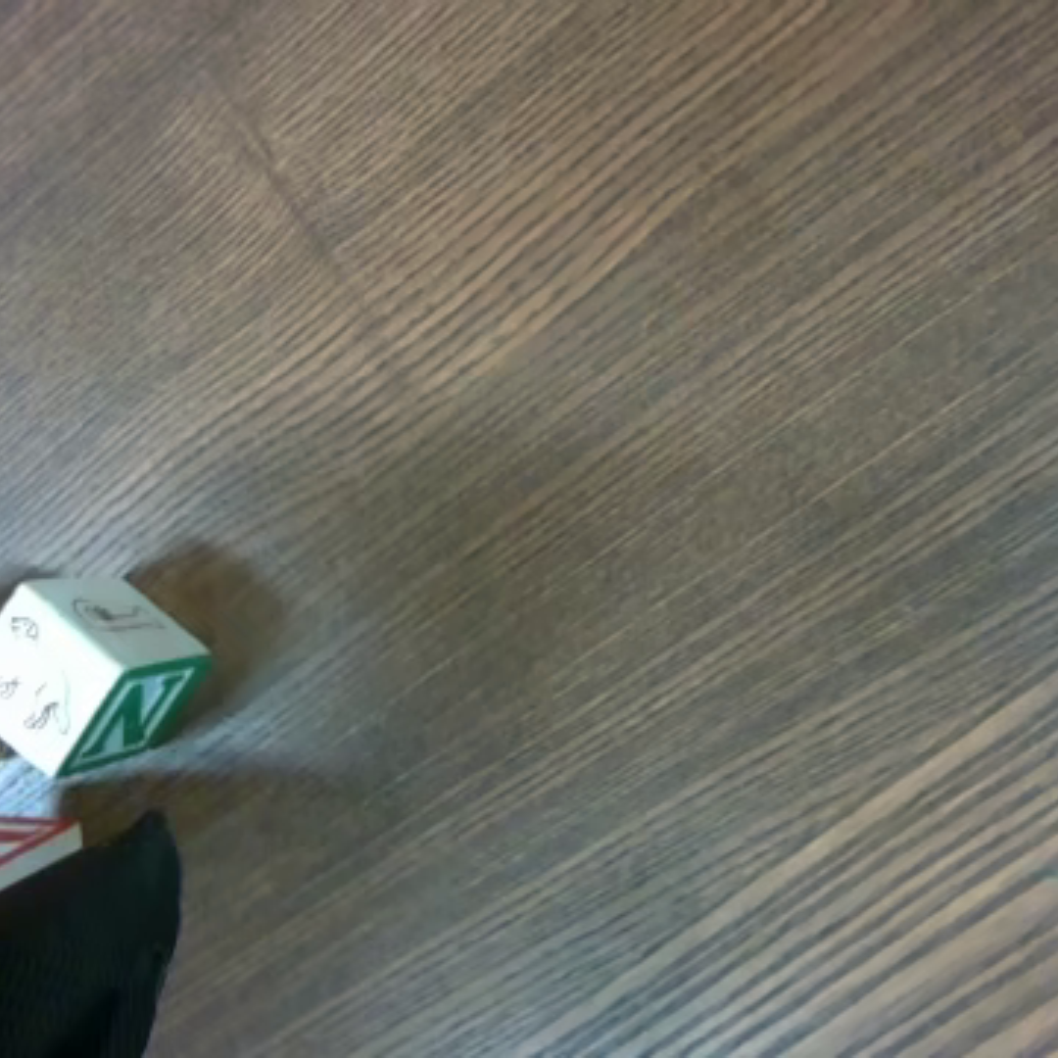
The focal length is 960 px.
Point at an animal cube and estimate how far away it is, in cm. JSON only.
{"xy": [80, 674], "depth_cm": 18.9}
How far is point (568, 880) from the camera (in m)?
0.202
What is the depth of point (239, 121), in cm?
21.9
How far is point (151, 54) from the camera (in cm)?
22.3
